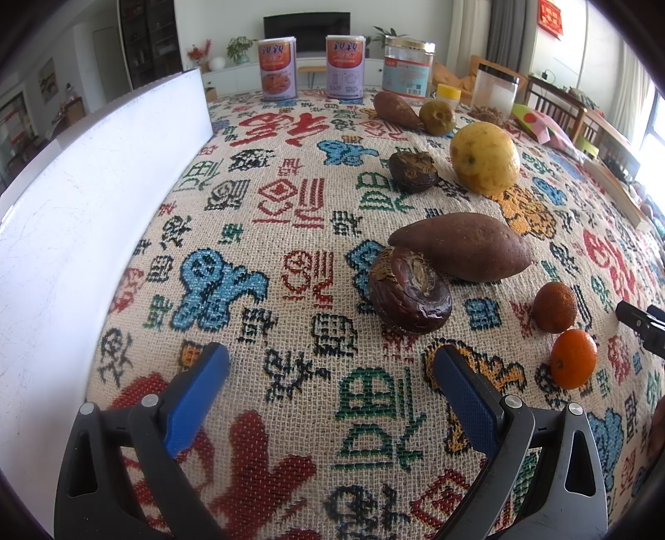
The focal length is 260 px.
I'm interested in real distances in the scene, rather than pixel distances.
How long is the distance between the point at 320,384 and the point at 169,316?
93mm

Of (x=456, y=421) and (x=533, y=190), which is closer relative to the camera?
(x=456, y=421)

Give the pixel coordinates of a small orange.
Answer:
(572, 358)

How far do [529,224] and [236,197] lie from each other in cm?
25.4

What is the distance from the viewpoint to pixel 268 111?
0.33 metres

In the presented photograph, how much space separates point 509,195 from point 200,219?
281mm

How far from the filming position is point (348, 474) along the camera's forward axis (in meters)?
0.08

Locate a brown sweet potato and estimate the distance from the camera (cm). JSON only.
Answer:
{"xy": [461, 246], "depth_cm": 11.9}

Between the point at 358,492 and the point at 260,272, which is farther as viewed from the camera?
the point at 260,272

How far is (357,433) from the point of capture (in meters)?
0.09

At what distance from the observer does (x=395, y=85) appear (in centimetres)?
34.2

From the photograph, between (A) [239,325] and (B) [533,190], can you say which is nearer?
(A) [239,325]

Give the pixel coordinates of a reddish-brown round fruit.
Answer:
(555, 306)

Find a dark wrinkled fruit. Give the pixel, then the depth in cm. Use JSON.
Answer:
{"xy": [410, 301], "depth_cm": 10.5}

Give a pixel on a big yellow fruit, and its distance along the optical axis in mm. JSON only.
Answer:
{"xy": [484, 158], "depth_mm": 162}

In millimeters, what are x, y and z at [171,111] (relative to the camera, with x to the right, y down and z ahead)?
(-152, -158, 175)

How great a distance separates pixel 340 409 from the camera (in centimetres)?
10.0

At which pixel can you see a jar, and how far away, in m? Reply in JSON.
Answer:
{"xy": [408, 69], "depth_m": 0.306}

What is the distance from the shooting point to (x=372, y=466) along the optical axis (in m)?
0.08

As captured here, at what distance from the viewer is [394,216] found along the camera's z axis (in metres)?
0.17

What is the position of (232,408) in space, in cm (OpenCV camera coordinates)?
(-4.4, 6.0, 9.8)

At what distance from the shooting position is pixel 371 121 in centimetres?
29.6

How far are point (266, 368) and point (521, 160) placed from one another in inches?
15.64
